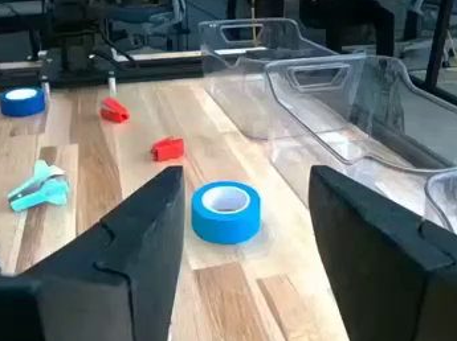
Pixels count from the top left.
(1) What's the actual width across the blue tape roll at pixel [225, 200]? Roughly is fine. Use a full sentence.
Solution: In reality, the blue tape roll at pixel [225, 200] is 6 cm wide.
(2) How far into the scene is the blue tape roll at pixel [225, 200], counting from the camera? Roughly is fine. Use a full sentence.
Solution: Seen from the camera, the blue tape roll at pixel [225, 200] lies at a depth of 38 cm.
